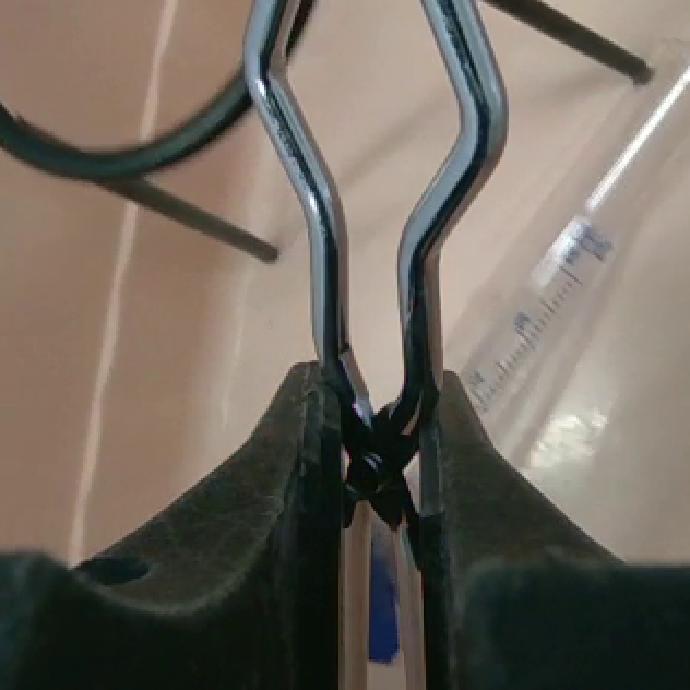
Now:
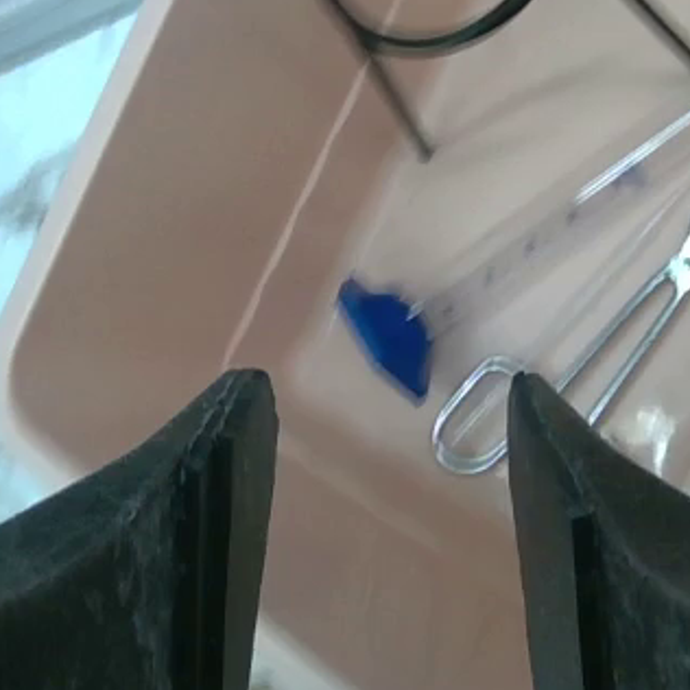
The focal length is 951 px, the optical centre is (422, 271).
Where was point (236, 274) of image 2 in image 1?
[31, 513]
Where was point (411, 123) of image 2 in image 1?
[232, 229]
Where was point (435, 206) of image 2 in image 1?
[302, 324]
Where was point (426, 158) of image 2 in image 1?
[273, 260]
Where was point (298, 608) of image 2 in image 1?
out of view
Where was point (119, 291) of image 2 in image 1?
out of view
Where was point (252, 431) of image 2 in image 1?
on the gripper
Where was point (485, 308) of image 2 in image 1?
hidden
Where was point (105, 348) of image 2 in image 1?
out of view
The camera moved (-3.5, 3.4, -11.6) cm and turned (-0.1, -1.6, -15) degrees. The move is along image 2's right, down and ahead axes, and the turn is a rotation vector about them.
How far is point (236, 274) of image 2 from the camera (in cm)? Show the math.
Match in image 1: (31, 513)
Lens distortion: small
With the camera's turn undone = (31, 513) rotated by (0.1, 1.6, 15) degrees = (13, 404)
Disparity in x = 13 - 236 = -223 px
Pixels from centre = 13 - 422 = -409 px
Depth = (focal length * move right - pixels from centre * move ahead) / disparity = (951 * (-3.5) - (-409) * (-11.6)) / (-223) = (-3328.5 - 4744.4) / (-223) = -8072.9 / (-223) = 36.2 cm
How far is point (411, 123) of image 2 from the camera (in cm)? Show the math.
Match in image 1: (232, 229)
Lens distortion: small
With the camera's turn undone = (232, 229) rotated by (0.1, 1.6, 15) degrees = (277, 183)
Disparity in x = 277 - 411 = -134 px
Pixels from centre = 277 - 422 = -145 px
Depth = (focal length * move right - pixels from centre * move ahead) / disparity = (951 * (-3.5) - (-145) * (-11.6)) / (-134) = (-3328.5 - 1682) / (-134) = -5010.5 / (-134) = 37.4 cm
